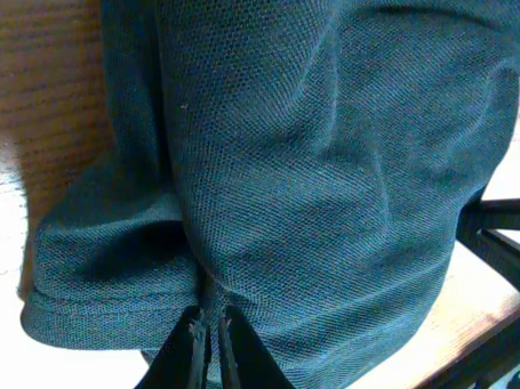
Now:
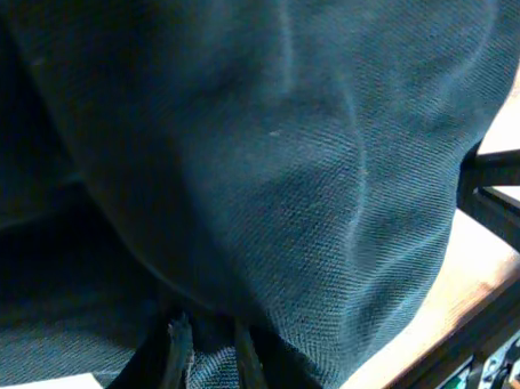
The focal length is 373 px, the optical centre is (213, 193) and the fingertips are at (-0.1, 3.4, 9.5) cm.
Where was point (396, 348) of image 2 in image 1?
[404, 367]
